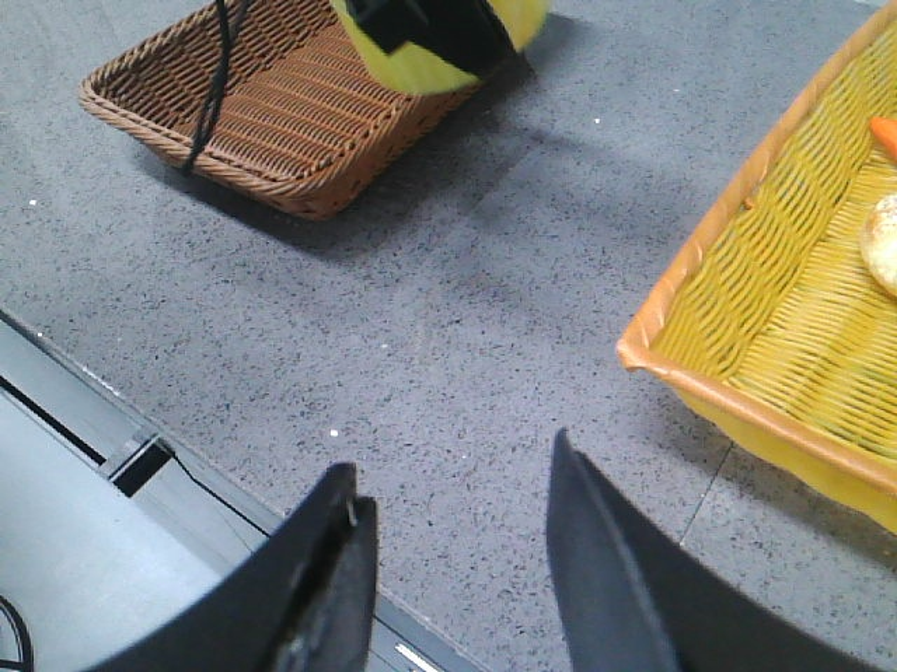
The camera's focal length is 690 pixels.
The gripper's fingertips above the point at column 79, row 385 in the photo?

No.

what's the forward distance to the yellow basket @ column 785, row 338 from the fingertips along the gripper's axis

About 9.7 inches.

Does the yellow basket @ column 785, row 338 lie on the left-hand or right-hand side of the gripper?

I'd say right.

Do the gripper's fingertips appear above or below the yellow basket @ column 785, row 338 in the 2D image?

The gripper's fingertips appear below the yellow basket @ column 785, row 338 in the 2D image.

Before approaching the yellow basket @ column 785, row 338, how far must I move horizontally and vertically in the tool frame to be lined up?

It's 6.9 inches to the right and 2.7 inches down.

